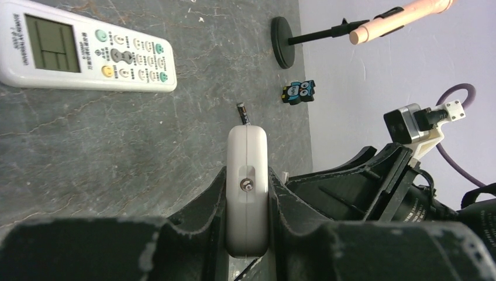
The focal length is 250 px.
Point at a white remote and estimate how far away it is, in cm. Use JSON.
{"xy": [66, 51], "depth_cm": 15.9}
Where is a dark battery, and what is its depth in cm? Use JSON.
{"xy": [241, 109], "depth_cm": 38.8}
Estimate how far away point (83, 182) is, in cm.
18.2
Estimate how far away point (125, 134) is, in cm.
21.4
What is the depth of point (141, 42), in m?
0.209
